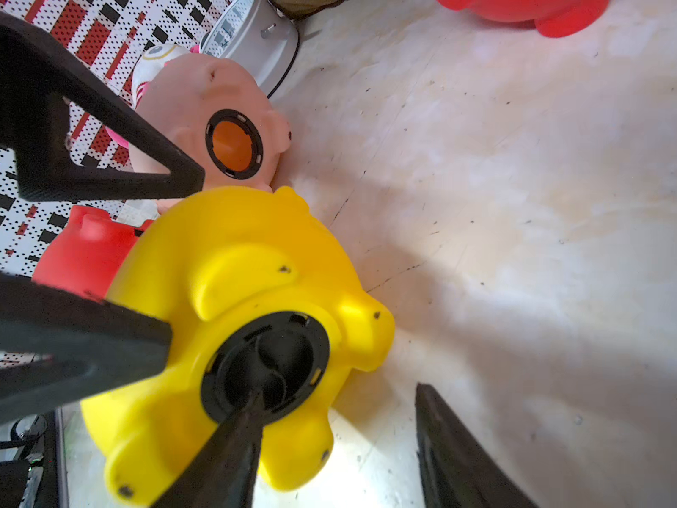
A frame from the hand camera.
Input: how far between the surface at (130, 410) and the surface at (27, 401)
Output: About 2.4 centimetres.
Input: does the surface at (388, 480) sit further than 20 centimetres away from the lens
Reply YES or NO.
Output: NO
Input: Does the surface at (27, 401) appear deeper in the image than the surface at (664, 340)? Reply YES or NO.
Output: NO
